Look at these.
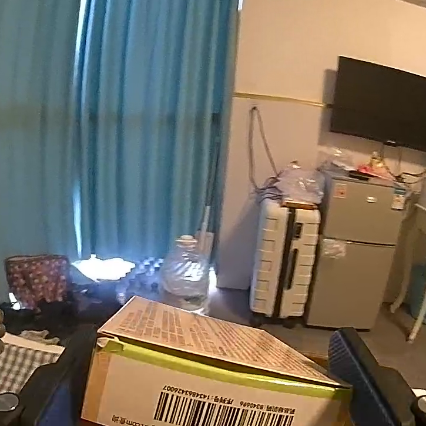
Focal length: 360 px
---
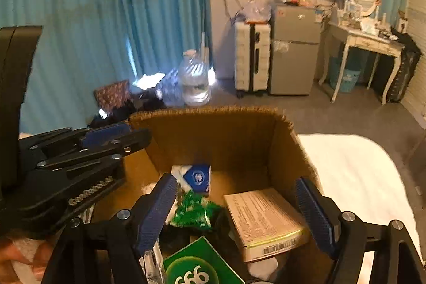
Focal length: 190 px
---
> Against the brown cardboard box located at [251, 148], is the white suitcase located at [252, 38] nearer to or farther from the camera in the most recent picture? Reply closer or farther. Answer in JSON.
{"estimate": "farther"}
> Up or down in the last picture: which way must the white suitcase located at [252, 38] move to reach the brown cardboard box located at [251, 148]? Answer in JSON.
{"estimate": "down"}
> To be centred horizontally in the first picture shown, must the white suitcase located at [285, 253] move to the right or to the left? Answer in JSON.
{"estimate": "left"}
